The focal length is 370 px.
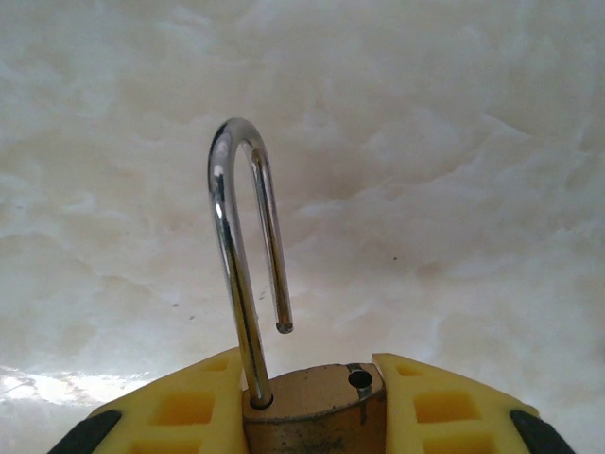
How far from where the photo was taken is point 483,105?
150mm

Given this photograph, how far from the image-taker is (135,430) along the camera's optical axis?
61 mm

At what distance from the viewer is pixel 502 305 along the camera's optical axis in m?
0.159

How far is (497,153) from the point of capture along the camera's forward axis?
15.3 cm

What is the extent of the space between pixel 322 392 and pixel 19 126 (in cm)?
14.3

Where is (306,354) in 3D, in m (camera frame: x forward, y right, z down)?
(0.153, 0.002, 0.051)

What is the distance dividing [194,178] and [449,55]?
4.41 inches

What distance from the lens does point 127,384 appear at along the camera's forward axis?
5.82 inches

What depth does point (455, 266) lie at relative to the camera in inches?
6.12

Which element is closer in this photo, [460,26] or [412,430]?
[412,430]

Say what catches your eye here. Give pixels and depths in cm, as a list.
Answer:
- padlock (312, 411): 7.5 cm

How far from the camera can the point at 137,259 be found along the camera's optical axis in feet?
0.472

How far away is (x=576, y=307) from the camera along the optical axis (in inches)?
6.38

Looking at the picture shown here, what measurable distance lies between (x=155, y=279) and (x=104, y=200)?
36mm

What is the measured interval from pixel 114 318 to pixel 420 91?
150 mm

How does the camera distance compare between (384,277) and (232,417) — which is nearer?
(232,417)

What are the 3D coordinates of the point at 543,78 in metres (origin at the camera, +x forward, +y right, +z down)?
(0.151, 0.099, -0.063)

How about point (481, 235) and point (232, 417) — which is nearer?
point (232, 417)
